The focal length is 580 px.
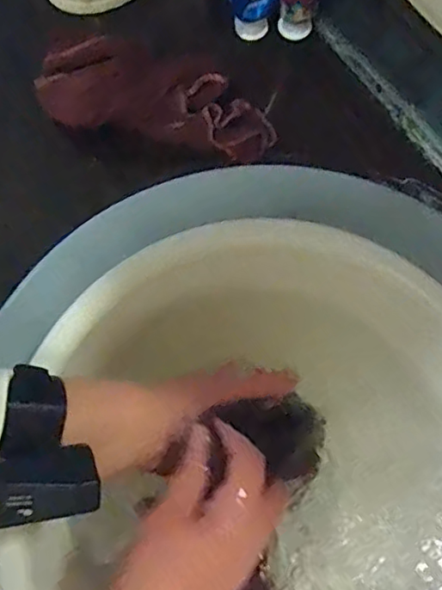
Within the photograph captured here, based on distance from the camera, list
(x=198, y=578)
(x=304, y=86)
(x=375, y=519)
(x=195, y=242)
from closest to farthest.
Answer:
(x=198, y=578) → (x=195, y=242) → (x=375, y=519) → (x=304, y=86)

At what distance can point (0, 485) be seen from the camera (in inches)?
11.36

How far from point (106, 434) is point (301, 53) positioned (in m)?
0.465

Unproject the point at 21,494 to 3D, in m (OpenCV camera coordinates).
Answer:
(-0.098, 0.098, 0.290)

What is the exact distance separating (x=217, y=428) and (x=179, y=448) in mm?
28

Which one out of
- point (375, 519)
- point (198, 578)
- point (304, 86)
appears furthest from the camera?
point (304, 86)

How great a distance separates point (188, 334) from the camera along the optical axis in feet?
1.531

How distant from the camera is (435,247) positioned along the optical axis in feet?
1.525

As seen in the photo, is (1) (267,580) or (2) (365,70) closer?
(1) (267,580)

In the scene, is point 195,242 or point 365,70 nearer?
point 195,242

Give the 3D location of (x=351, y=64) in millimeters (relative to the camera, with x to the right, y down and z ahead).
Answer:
(119, -211, 523)

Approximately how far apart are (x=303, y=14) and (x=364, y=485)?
39.5cm

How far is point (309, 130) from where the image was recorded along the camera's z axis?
0.688 meters

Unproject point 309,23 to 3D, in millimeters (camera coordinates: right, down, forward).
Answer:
(80, -247, 517)

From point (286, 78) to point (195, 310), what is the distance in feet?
1.084

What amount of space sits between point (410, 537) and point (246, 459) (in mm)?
202

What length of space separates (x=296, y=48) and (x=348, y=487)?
444 mm

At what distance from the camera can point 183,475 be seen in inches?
13.61

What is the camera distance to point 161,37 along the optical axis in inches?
22.48

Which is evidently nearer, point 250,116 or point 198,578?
point 198,578

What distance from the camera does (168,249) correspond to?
427mm

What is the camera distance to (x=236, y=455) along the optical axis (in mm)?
341

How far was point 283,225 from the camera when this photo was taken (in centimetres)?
43.8
